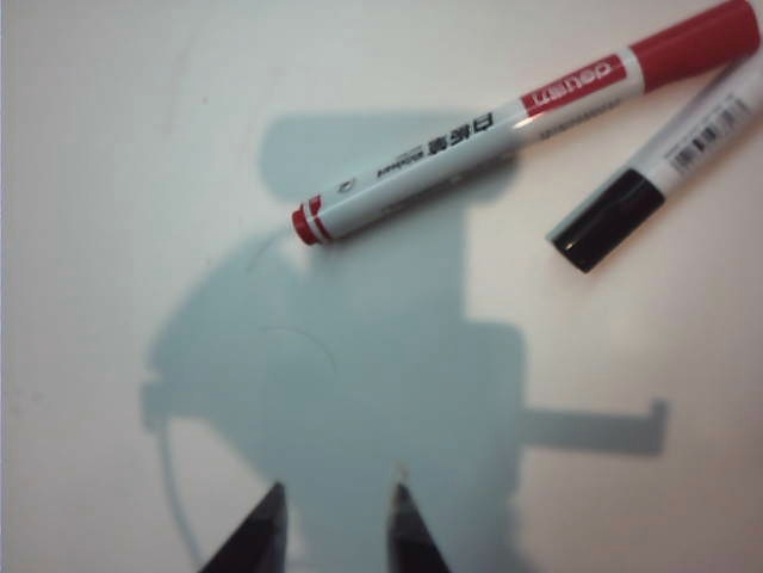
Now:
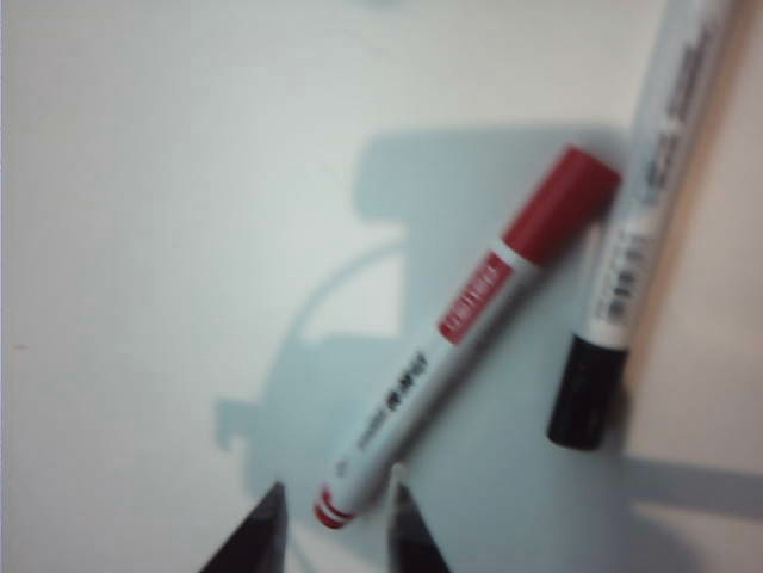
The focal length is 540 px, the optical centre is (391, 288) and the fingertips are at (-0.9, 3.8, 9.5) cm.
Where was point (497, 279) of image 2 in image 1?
[607, 78]
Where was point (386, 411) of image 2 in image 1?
[426, 153]
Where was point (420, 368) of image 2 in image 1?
[483, 126]
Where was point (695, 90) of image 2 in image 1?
out of view
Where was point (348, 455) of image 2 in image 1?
[359, 177]
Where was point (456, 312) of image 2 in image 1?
[549, 90]
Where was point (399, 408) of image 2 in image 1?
[442, 153]
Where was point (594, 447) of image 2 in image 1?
[588, 270]
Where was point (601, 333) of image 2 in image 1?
[658, 172]
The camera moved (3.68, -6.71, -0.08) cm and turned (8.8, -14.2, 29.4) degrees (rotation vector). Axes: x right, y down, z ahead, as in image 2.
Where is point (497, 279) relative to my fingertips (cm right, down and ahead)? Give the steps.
Match in image 1: (607, 78)
Lens distortion: small
Without the rotation = (607, 78) rotated by (-8.8, 14.2, -29.4) degrees = (631, 34)
Disparity in y = 34 - 279 = -245 px
Pixels from centre = 34 - 288 = -254 px
Depth = (focal length * move down - pixels from centre * move ahead) / disparity = (540 * (-6.71) - (-254) * (-0.08)) / (-245) = (-3623.4 - 20.32) / (-245) = -3643.72 / (-245) = 14.9 cm
Right of the camera = (x - centre x) * depth / focal length = (497 - 391) * 14.9 / 540 = 2.9 cm
Down from the camera = (y - centre y) * depth / focal length = (279 - 288) * 14.9 / 540 = -0.2 cm
From the fingertips = (right, down, depth) - fingertips = (2.9, -0.2, 14.9) - (-0.9, 3.8, 9.5) = (3.8, -4.0, 5.4) cm
Is that point where the fingertips would close? no
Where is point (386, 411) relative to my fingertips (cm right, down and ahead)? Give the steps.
Match in image 1: (426, 153)
Lens distortion: small
Without the rotation = (426, 153) rotated by (-8.8, 14.2, -29.4) degrees = (505, 199)
Disparity in y = 199 - 411 = -212 px
Pixels from centre = 199 - 288 = -89 px
Depth = (focal length * move down - pixels from centre * move ahead) / disparity = (540 * (-6.71) - (-89) * (-0.08)) / (-212) = (-3623.4 - 7.12) / (-212) = -3630.52 / (-212) = 17.1 cm
Right of the camera = (x - centre x) * depth / focal length = (386 - 391) * 17.1 / 540 = -0.2 cm
Down from the camera = (y - centre y) * depth / focal length = (411 - 288) * 17.1 / 540 = 3.9 cm
From the fingertips = (right, down, depth) - fingertips = (-0.2, 3.9, 17.1) - (-0.9, 3.8, 9.5) = (0.7, 0.1, 7.6) cm
Is that point where the fingertips would close? no
